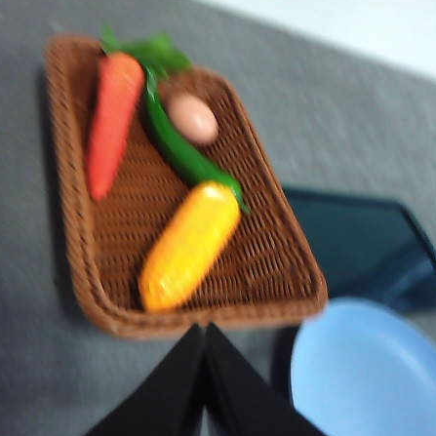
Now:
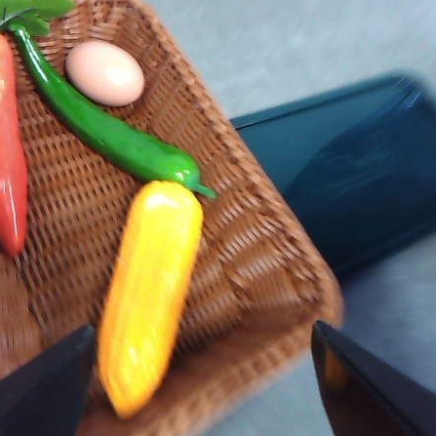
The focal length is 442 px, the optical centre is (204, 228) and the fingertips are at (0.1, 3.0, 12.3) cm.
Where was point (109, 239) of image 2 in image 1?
[161, 217]
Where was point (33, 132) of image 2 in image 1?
[130, 136]
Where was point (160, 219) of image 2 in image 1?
[211, 203]
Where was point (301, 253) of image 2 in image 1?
[305, 262]
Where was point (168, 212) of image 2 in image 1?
[218, 201]
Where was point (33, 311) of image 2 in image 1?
[96, 240]
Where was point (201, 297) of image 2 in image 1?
[216, 281]
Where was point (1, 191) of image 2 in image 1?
[104, 155]
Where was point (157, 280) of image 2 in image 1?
[201, 236]
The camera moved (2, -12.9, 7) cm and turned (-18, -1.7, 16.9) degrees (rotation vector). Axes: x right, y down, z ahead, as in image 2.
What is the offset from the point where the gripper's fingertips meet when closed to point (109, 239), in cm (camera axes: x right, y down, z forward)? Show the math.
In image 1: (161, 217)
Lens distortion: small
With the camera's turn undone = (161, 217) rotated by (18, 1.7, -16.9) degrees = (150, 87)
Disparity in y = 87 - 239 = -152 px
Pixels from centre = 87 - 228 = -141 px
Depth = (focal length × move down - pixels from centre × move ahead) / disparity = (442 × (-12.9) - (-141) × 7) / (-152) = (-5701.8 - (-987)) / (-152) = -4714.8 / (-152) = 31.0 cm
Right of the camera = (x - centre x) × depth / focal length = (109 - 204) × 31.0 / 442 = -6.7 cm
Down from the camera = (y - centre y) × depth / focal length = (239 - 228) × 31.0 / 442 = 0.8 cm
Offset = (right, down, depth) - fingertips = (-6.7, 0.8, 31.0) - (0.1, 3.0, 12.3) = (-6.8, -2.2, 18.7) cm
Would closing now pinch that exact spot? no
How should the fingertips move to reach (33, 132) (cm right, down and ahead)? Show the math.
In image 1: (130, 136)
Lens distortion: small
With the camera's turn undone = (130, 136) rotated by (18, 1.7, -16.9) degrees = (87, 7)
Disparity in y = 7 - 132 = -125 px
Pixels from centre = 7 - 228 = -221 px
Depth = (focal length × move down - pixels from centre × move ahead) / disparity = (442 × (-12.9) - (-221) × 7) / (-125) = (-5701.8 - (-1547)) / (-125) = -4154.8 / (-125) = 33.2 cm
Right of the camera = (x - centre x) × depth / focal length = (33 - 204) × 33.2 / 442 = -12.8 cm
Down from the camera = (y - centre y) × depth / focal length = (132 - 228) × 33.2 / 442 = -7.2 cm
Offset = (right, down, depth) - fingertips = (-12.8, -7.2, 33.2) - (0.1, 3.0, 12.3) = (-12.9, -10.2, 20.9) cm
Would closing now pinch that exact spot? no
